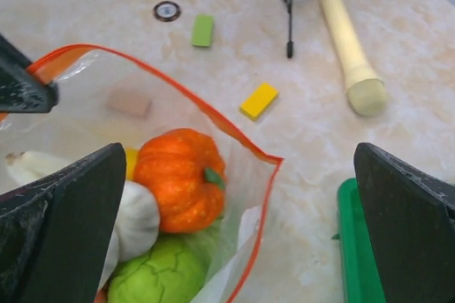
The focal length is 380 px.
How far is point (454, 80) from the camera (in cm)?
54.2
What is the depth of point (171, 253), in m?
0.288
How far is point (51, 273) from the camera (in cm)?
9.1
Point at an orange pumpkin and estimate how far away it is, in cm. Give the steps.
Pixel: (178, 170)
Edges: (161, 135), (207, 227)
Size in pixels = sqrt((207 - 161)**2 + (227 - 135)**2) = 103 px
True size ~ 7.6 cm
Depth = focal length * true size / size in pixels = 380 * 7.6 / 103 = 28.0 cm
